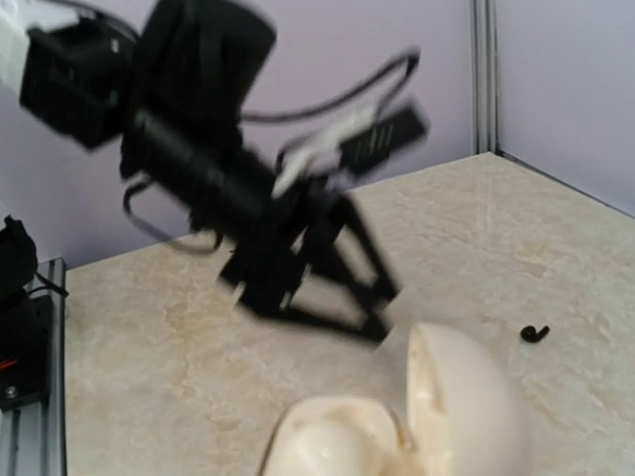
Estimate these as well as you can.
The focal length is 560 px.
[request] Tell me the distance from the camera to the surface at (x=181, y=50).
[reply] 0.297 metres.
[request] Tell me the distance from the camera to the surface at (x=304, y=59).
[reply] 0.802 metres.
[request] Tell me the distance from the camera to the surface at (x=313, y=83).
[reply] 0.823 metres.
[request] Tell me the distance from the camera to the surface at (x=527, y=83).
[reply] 0.849 metres.
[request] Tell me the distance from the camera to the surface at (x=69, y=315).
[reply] 0.633 metres.
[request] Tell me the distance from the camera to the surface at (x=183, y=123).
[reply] 0.336 metres.
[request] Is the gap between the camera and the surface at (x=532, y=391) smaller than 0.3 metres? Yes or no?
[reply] No.
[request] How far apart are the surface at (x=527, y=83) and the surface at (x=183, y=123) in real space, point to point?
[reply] 0.688 metres.
